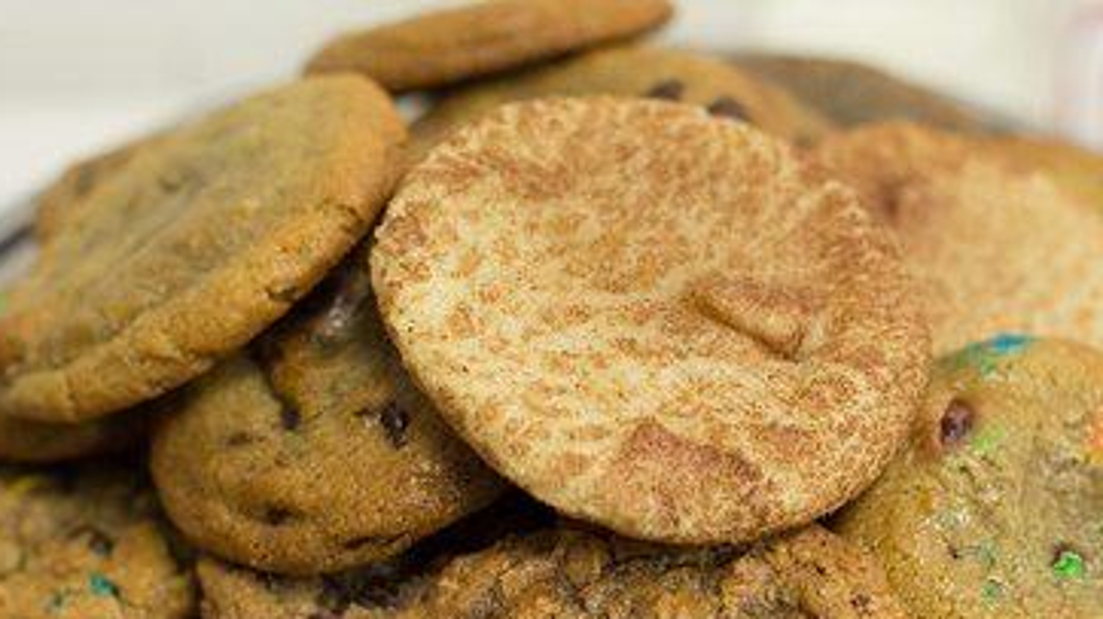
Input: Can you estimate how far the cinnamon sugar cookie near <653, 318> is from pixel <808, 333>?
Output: 22 millimeters
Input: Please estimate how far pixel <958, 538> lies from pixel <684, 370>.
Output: 45 millimeters
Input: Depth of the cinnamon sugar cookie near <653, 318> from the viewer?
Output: 420 millimeters
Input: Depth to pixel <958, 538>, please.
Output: 420 millimeters
